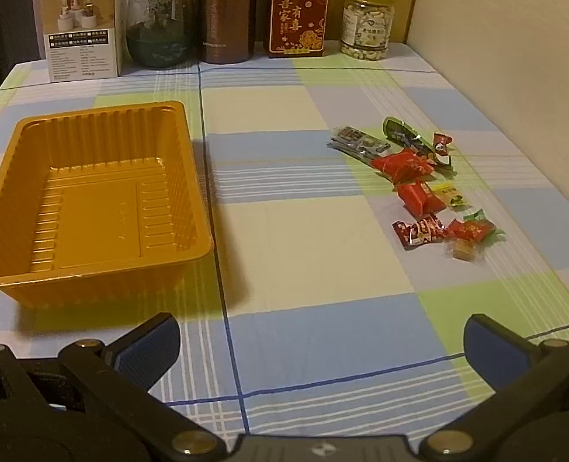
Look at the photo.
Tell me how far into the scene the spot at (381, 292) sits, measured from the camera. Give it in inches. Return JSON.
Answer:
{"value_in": 15.5}
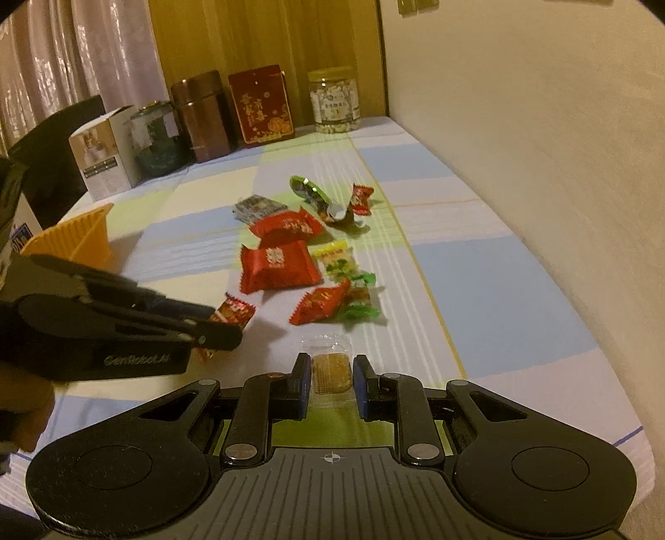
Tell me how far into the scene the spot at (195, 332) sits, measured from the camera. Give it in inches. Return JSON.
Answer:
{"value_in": 6.3}
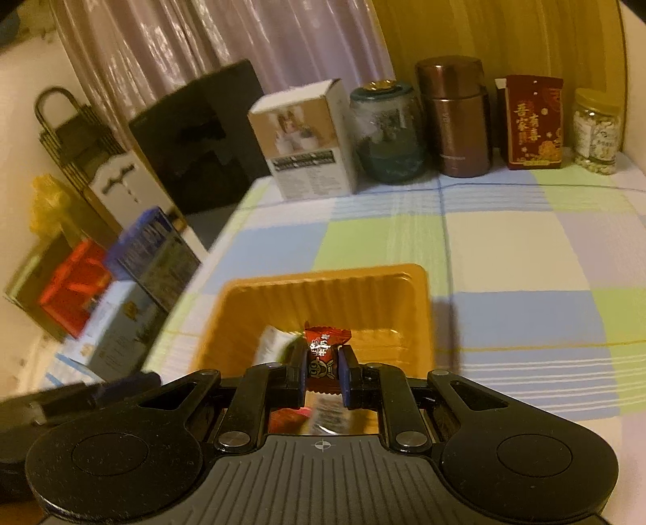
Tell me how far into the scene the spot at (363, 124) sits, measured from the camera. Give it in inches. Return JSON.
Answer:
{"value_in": 16.8}
